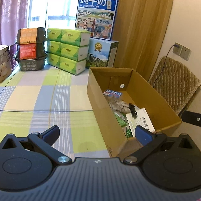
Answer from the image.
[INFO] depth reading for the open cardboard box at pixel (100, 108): 36.0 cm
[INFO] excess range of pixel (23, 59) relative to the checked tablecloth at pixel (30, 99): 8.9 cm
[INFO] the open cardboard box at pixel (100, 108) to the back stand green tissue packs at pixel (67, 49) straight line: 40.0 cm
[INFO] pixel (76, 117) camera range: 41.5 cm
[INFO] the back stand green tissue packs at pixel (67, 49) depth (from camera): 56.2 cm
